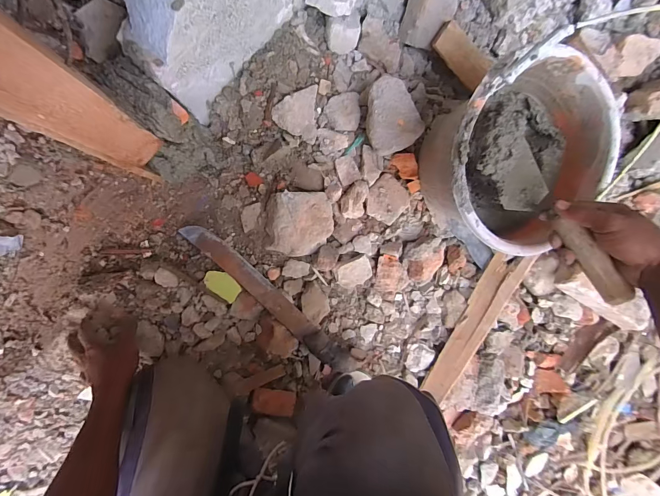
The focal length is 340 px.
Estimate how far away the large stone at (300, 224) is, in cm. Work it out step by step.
Edge pixels: (266, 223), (334, 223)
Real size ≈ 11.6 cm
Size in the image = 334 - 266 = 68 px
Depth = focal length × real size / size in the image = 340 × 11.6 / 68 = 58.0 cm
